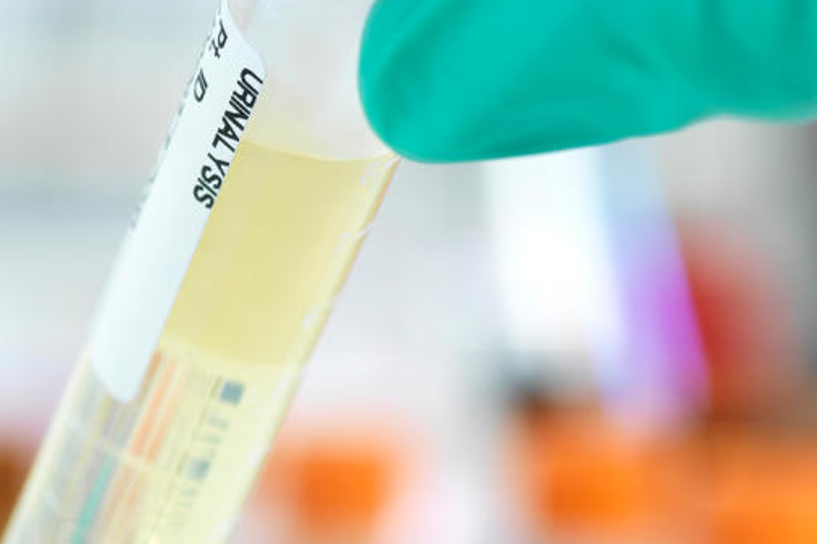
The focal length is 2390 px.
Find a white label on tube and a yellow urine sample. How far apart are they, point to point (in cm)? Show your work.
White label on tube: pixel (175, 205), depth ≈ 20.8 cm
Yellow urine sample: pixel (163, 468), depth ≈ 21.5 cm
Gap across the image ≈ 2.3 cm
Depth gap = 21.5 − 20.8 = 0.7 cm
Total distance = √(gap across the image² + depth gap²) = √(2.3² + 0.7²) = 2.4 cm
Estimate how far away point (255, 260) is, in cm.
20.7
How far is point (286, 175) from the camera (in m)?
0.21
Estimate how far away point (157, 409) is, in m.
0.21
